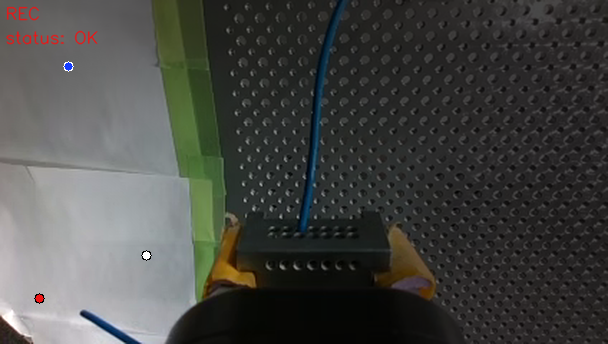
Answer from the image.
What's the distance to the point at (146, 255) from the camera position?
21.2 inches
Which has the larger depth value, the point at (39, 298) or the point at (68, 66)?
the point at (39, 298)
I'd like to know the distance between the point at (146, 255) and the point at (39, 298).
7.9 inches
